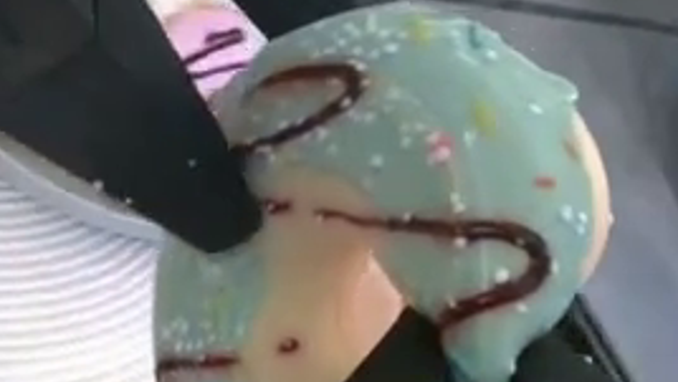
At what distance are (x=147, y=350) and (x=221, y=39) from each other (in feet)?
0.421

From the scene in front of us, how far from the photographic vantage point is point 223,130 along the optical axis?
4.99 inches

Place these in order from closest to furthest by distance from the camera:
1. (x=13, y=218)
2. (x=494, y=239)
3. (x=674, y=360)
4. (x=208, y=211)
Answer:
(x=494, y=239) → (x=208, y=211) → (x=13, y=218) → (x=674, y=360)

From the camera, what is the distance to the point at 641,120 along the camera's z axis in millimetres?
2946

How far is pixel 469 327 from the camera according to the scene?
97mm

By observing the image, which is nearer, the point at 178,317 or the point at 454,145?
the point at 454,145

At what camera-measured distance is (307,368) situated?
0.123m

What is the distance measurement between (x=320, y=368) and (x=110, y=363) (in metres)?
0.197

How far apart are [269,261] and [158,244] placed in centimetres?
22.4

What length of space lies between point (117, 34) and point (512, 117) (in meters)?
0.052

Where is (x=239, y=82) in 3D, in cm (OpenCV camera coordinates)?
(-1.5, -1.7, 12.8)

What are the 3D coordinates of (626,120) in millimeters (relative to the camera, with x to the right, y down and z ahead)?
(1014, -249, 2877)

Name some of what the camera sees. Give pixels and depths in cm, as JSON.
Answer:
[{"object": "green donut", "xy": [383, 249], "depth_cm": 11.0}]

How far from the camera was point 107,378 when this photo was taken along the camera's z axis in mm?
294

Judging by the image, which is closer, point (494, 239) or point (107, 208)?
point (494, 239)

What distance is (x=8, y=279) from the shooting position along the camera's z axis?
0.296m

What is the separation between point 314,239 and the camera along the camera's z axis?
0.397 ft

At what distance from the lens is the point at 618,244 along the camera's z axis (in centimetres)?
233.7
